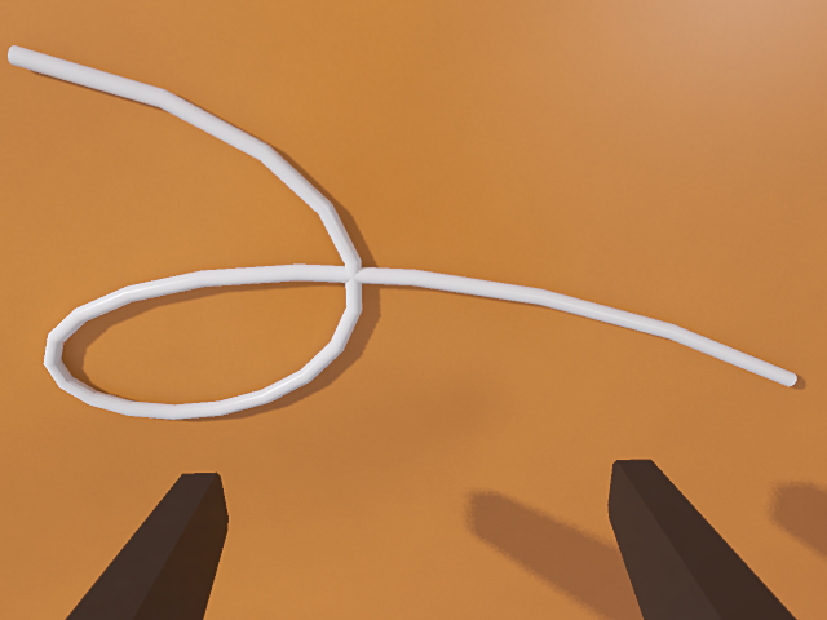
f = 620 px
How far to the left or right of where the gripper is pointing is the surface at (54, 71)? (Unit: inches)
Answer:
Left: 2.7 in.
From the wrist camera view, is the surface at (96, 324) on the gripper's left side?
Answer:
Yep.
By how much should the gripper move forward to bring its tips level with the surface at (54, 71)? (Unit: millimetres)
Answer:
~34 mm.
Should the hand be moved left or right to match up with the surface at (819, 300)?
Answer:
Right.
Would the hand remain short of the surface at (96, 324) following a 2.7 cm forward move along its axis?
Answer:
Yep.
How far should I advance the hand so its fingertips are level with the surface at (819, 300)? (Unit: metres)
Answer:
~0.040 m.
